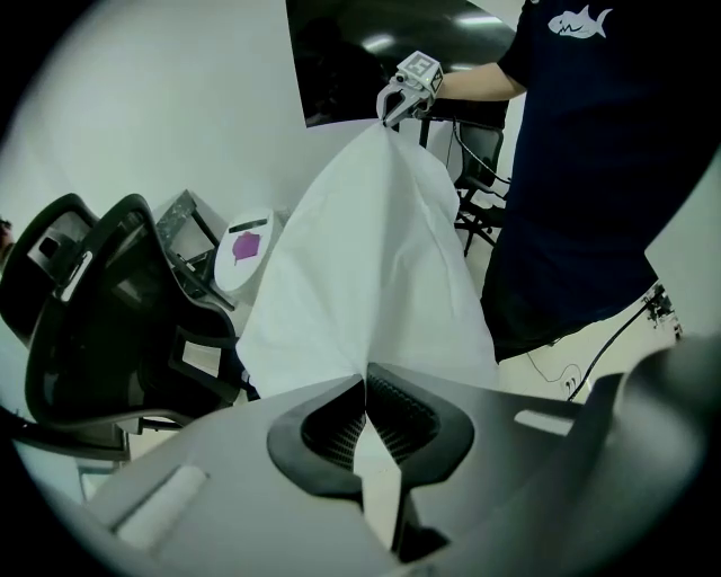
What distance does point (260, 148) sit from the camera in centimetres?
77.4

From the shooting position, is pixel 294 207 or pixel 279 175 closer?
pixel 279 175

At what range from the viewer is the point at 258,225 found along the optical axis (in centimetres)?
94.2

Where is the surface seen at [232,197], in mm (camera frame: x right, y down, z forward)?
(-901, -597, 936)

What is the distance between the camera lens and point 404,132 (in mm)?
916

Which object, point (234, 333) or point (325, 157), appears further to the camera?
point (325, 157)

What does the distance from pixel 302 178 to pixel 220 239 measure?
2.742 feet

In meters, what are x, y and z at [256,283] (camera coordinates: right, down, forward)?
(-0.574, -0.001, 0.832)

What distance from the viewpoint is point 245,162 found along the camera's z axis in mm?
802

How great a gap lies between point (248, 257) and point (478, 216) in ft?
5.167

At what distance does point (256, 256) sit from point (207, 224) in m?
0.684

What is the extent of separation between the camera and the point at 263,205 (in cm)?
107.2

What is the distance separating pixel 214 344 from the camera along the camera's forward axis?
46.0cm

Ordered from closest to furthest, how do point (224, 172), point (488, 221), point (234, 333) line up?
1. point (234, 333)
2. point (224, 172)
3. point (488, 221)

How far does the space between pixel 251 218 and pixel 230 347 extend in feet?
2.806

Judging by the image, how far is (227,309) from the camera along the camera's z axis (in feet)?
3.663

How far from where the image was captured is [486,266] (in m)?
1.295
